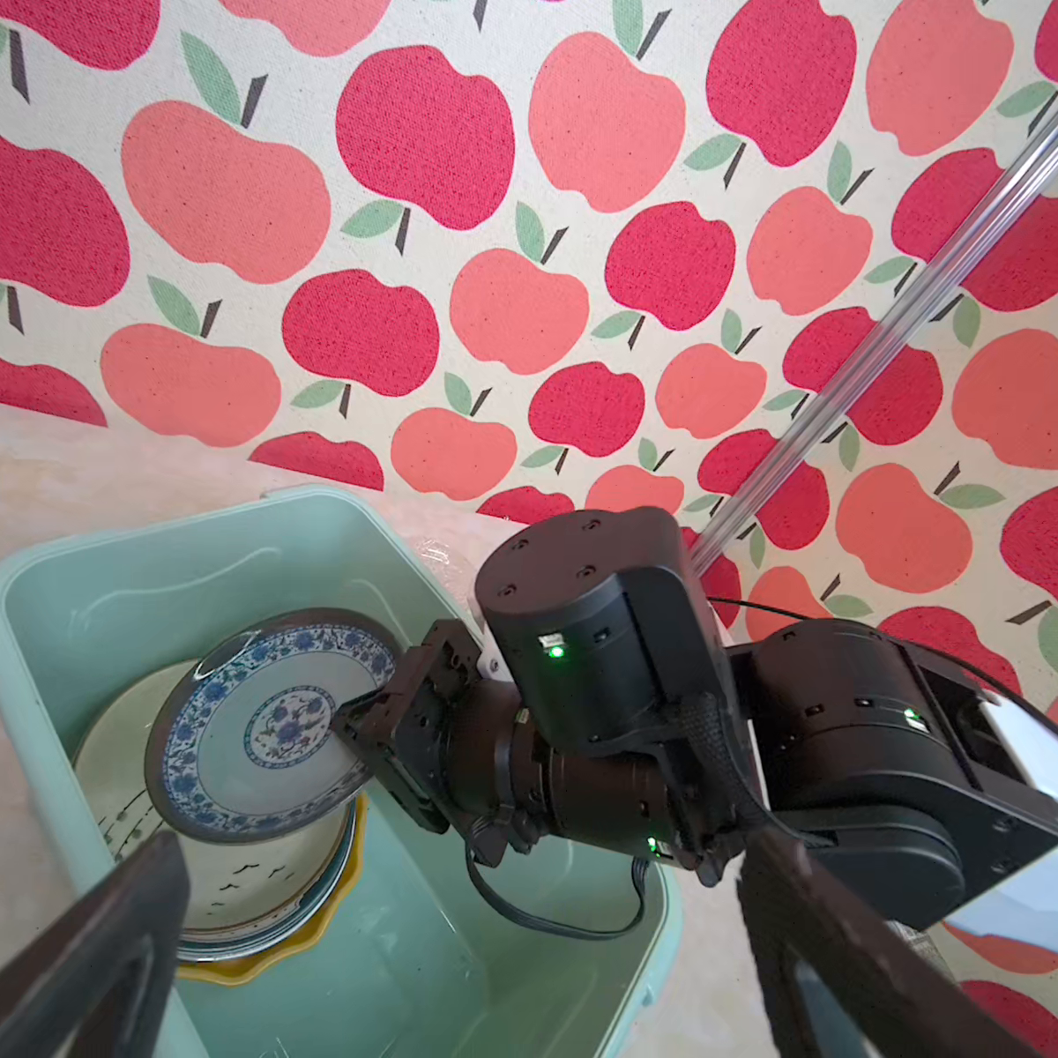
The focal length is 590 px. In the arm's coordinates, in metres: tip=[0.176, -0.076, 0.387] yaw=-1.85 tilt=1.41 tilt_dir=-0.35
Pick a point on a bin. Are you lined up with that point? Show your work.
Bin: at (18, 622)
Spot straight below the gripper: below the image
Offset right in the image ~ -0.155 m
Offset up in the image ~ 0.170 m
Image right, in the arm's axes = (cos(yaw), sin(yaw)) = (cos(-1.85), sin(-1.85)) = (-0.276, -0.961)
Image up, in the arm's axes = (-sin(yaw), cos(yaw)) = (0.961, -0.276)
Move = offset right * image right + offset up * image up = -0.155 * (-0.276, -0.961) + 0.170 * (0.961, -0.276) = (0.206, 0.102) m
New position = tip + move = (0.176, -0.076) + (0.206, 0.102) = (0.382, 0.026) m
Distance to move = sqrt(0.206**2 + 0.102**2) = 0.230 m
Lined up (within 0.02 m)? 0.230 >= 0.02, so no
